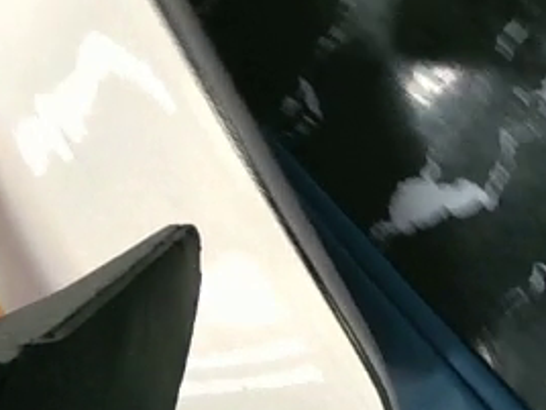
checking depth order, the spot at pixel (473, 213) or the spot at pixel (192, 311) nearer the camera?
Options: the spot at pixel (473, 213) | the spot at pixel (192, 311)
the spot at pixel (192, 311)

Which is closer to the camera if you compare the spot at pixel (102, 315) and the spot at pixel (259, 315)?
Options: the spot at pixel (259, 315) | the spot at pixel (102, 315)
the spot at pixel (102, 315)

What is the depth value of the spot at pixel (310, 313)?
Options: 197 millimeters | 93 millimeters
197 millimeters

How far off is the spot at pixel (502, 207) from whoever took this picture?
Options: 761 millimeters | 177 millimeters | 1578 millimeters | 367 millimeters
177 millimeters

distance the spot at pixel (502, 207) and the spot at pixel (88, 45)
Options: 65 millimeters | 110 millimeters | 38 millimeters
110 millimeters

